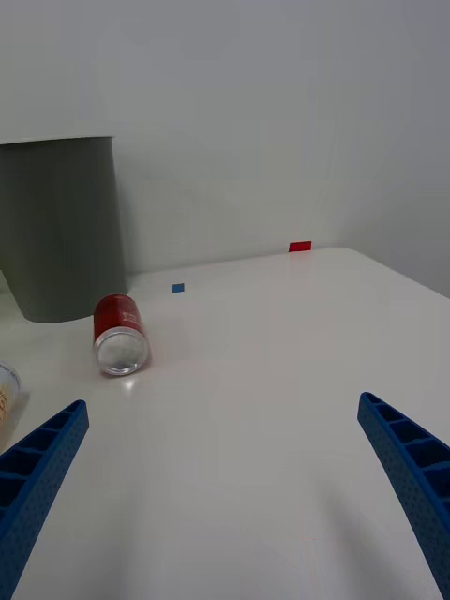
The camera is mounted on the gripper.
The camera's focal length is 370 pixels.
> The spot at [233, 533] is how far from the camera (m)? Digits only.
0.207
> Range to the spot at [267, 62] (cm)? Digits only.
57.2
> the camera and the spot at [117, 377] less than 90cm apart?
yes
